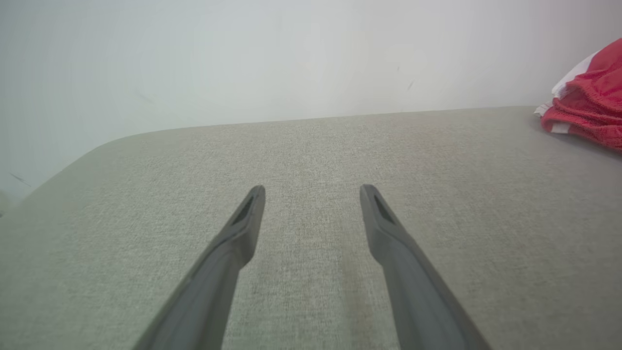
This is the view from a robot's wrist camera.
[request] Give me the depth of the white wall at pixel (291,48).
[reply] around 48.6 cm
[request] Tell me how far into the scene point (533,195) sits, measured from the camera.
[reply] around 19.6 cm
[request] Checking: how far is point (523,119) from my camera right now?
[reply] around 32.5 cm
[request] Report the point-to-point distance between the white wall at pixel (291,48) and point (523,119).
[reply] around 42.5 cm
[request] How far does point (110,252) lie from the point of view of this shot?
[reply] around 18.2 cm
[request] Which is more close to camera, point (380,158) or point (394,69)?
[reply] point (380,158)
